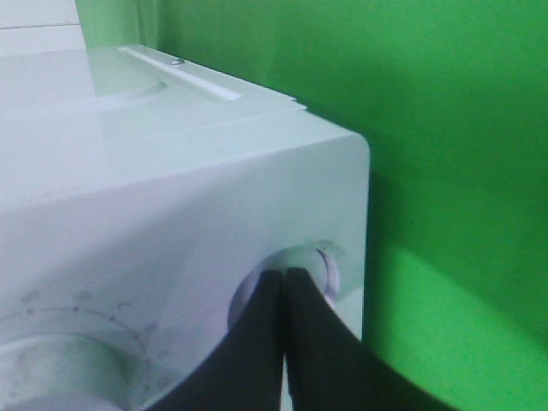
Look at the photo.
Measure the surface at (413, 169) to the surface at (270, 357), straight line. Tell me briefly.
It's about 0.066 m.
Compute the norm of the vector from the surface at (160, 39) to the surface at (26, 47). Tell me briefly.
About 0.467 m, straight-line.
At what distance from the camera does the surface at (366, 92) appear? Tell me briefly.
0.128 m.
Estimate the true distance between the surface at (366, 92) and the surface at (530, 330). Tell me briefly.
approx 0.074 m
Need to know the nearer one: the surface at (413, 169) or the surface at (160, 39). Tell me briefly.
The surface at (413, 169) is closer.
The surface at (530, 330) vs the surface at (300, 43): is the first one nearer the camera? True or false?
true
